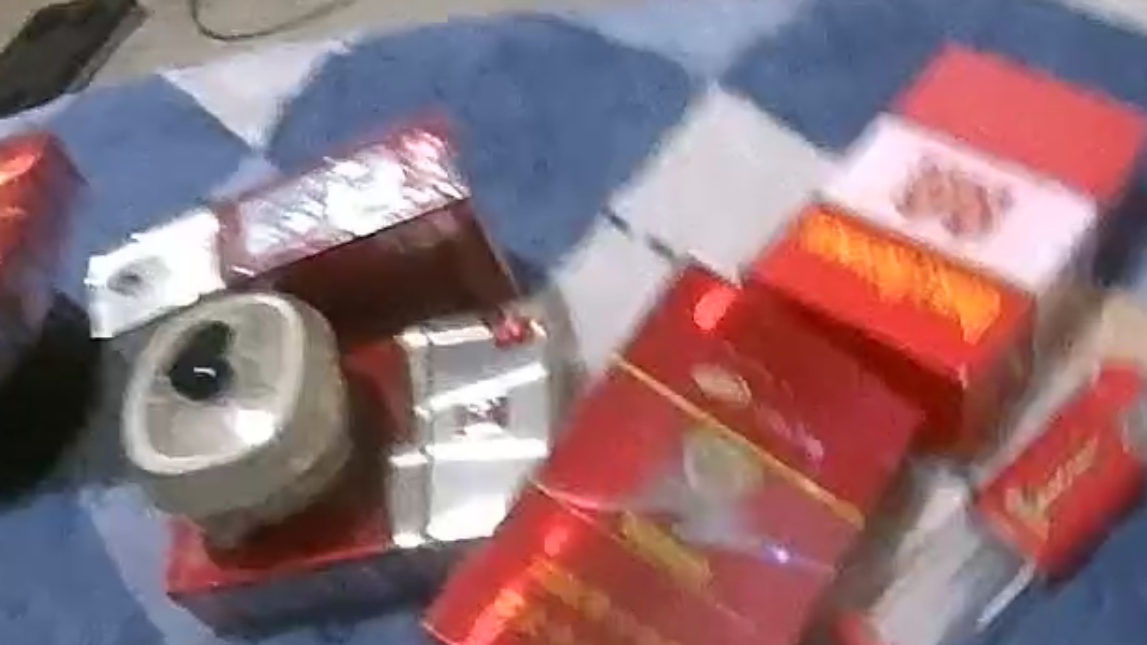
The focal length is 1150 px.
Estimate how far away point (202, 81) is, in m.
0.38
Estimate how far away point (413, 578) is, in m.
0.24
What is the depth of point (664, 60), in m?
0.32
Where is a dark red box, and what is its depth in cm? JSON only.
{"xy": [644, 593], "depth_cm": 20.1}
